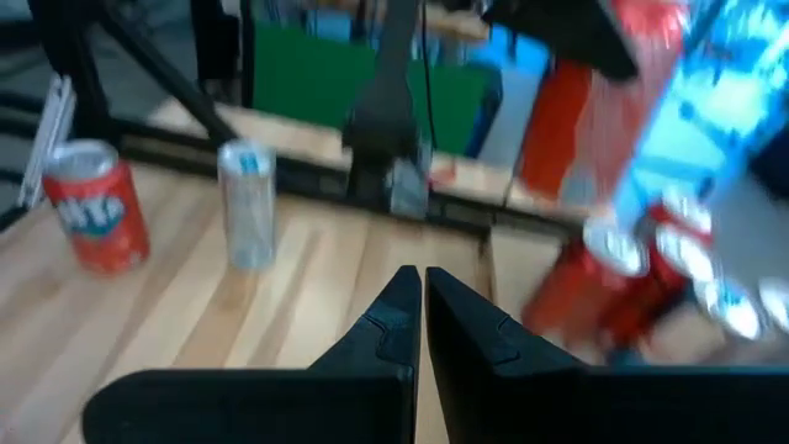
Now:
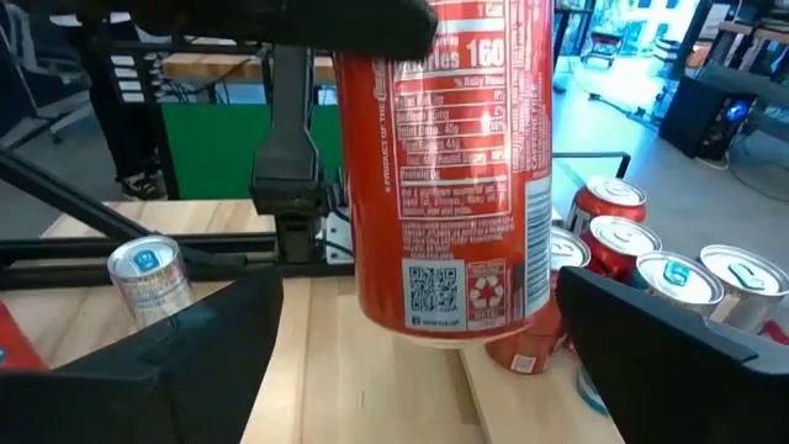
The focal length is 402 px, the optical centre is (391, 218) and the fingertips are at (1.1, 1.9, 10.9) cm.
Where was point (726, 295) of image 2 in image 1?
[774, 334]
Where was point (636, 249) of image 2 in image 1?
[696, 273]
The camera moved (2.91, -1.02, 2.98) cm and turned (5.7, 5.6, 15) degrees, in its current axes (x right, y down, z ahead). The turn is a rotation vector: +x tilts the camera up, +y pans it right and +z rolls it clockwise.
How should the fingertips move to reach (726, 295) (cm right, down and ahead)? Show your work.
In image 1: (774, 334)
Lens distortion: small
With the camera's turn undone = (774, 334) rotated by (-5.7, -5.6, -15) degrees = (732, 273)
Disparity in y = 273 - 295 = -22 px
Pixels from centre = 273 - 218 = 55 px
Depth = (focal length * move down - pixels from centre * move ahead) / disparity = (402 * (-1.02) - 55 * 2.98) / (-22) = (-410.04 - 163.9) / (-22) = -573.94 / (-22) = 26.1 cm
Right of the camera: about 22.1 cm
Down from the camera: about 5.1 cm
Offset = (right, down, depth) - fingertips = (22.1, 5.1, 26.1) - (1.1, 1.9, 10.9) = (21.0, 3.2, 15.2) cm
Between the fingers? no
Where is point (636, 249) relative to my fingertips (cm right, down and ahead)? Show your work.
In image 1: (696, 273)
Lens distortion: small, but there's too little parallax to triangulate reliably
Estimated depth: about 30.3 cm
Right of the camera: about 18.7 cm
Down from the camera: about 2.4 cm
Offset = (right, down, depth) - fingertips = (18.7, 2.4, 30.3) - (1.1, 1.9, 10.9) = (17.6, 0.5, 19.4) cm
Between the fingers? no
